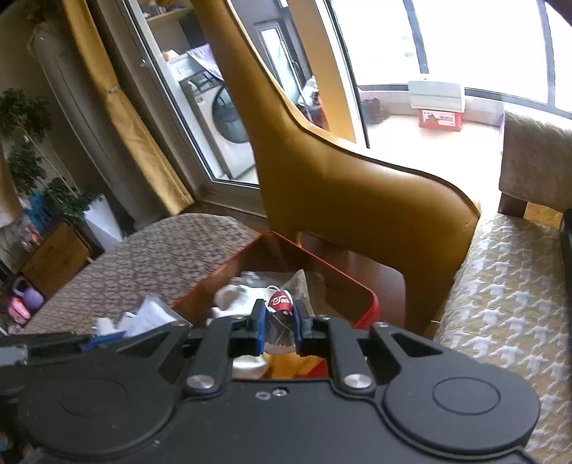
Identify whichever of pixel x=101, y=125 and pixel x=495, y=310 lies farther from the camera.
A. pixel x=495, y=310
B. pixel x=101, y=125
B.
Identify whichever of pixel x=390, y=223 and pixel x=330, y=236 lies farther from the camera.
A. pixel x=390, y=223
B. pixel x=330, y=236
B.
Identify whichever of pixel x=480, y=76 and pixel x=201, y=323 lies farther from the camera.
A. pixel x=480, y=76
B. pixel x=201, y=323
A.
Tell me the distance between the camera and pixel x=92, y=151.
A. 218.0 centimetres
B. 86.9 centimetres
C. 137.6 centimetres
D. 54.8 centimetres
C.
What distance separates pixel x=101, y=125 from pixel x=201, y=323?
A. 315.2 centimetres
B. 165.4 centimetres
B.
